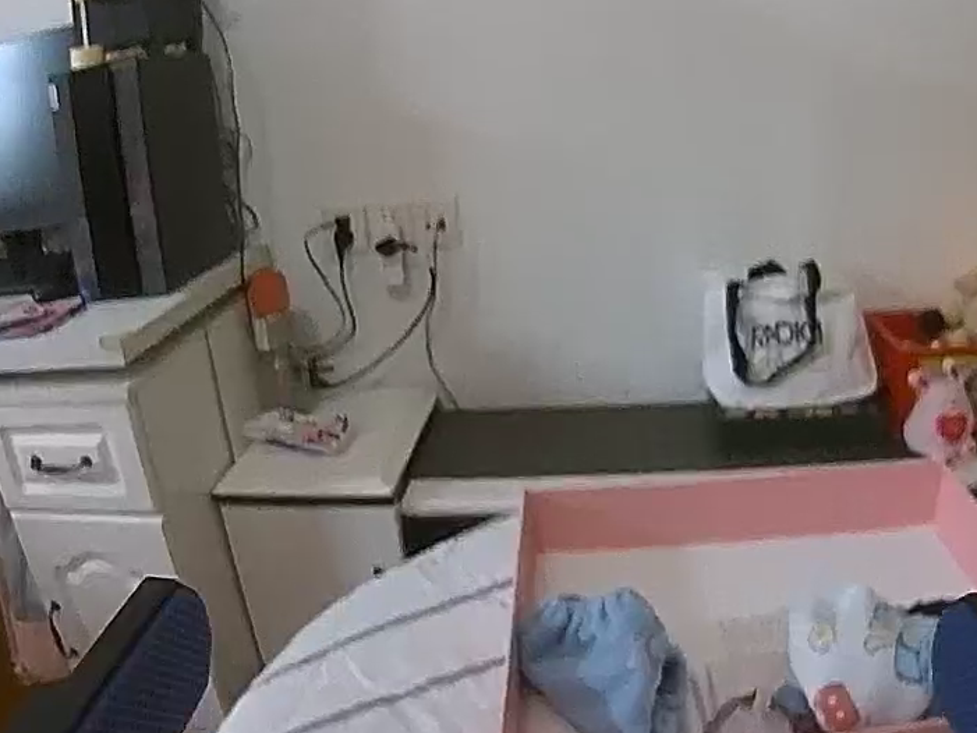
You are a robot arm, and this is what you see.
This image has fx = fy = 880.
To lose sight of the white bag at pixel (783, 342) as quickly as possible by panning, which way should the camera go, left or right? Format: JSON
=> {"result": "left"}
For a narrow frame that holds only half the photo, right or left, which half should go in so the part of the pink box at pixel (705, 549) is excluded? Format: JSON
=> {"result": "left"}
